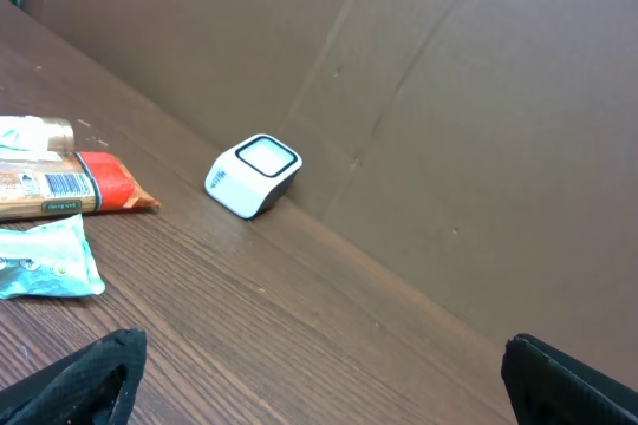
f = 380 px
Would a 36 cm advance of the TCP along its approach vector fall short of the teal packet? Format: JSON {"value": false}
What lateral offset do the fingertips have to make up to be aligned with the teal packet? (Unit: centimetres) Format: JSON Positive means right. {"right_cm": -21.6}
